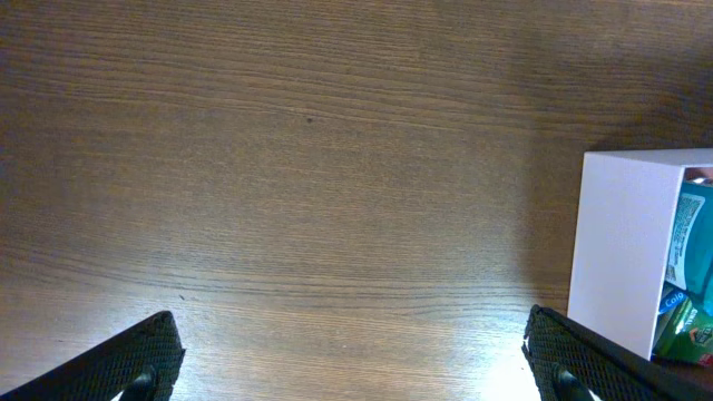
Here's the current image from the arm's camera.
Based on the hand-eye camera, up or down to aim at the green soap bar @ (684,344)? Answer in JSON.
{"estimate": "down"}
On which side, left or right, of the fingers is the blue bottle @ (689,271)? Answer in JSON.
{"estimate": "right"}
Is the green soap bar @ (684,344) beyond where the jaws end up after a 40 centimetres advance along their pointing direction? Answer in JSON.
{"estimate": false}
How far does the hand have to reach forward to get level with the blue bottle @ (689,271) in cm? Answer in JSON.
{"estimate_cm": 10.2}
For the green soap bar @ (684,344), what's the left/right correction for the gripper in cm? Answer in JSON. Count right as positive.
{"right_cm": 27.4}
